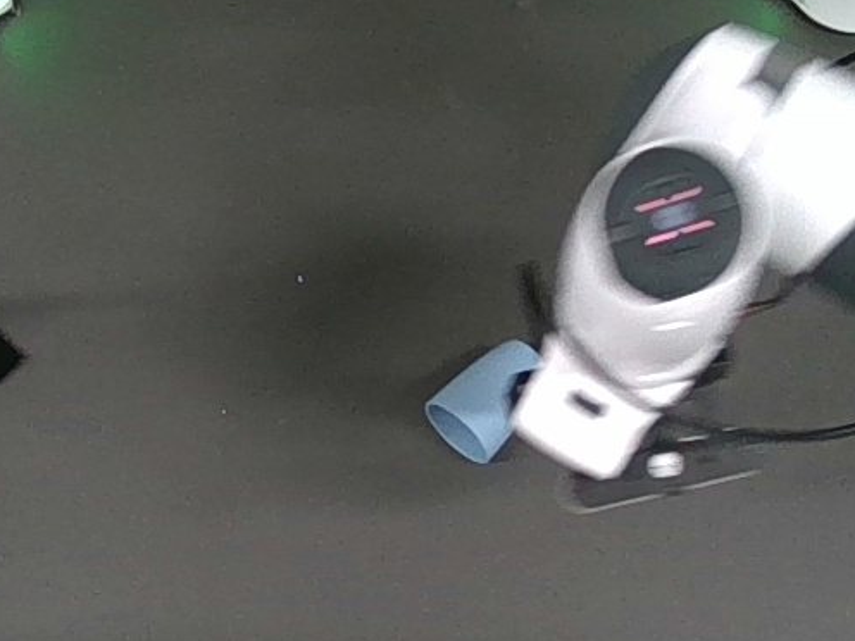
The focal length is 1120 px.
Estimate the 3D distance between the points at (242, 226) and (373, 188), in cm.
14.4
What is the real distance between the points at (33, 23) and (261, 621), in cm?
72.6
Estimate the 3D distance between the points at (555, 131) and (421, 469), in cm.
40.0
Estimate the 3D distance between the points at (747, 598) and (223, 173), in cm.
67.4
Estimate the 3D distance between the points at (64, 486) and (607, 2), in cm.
78.5
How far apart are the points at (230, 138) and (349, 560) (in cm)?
47.8
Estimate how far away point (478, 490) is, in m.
1.068
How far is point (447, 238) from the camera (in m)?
1.165
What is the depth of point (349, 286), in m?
1.148
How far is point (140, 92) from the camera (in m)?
1.240
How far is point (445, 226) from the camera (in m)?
1.169
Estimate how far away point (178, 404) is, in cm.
111.2
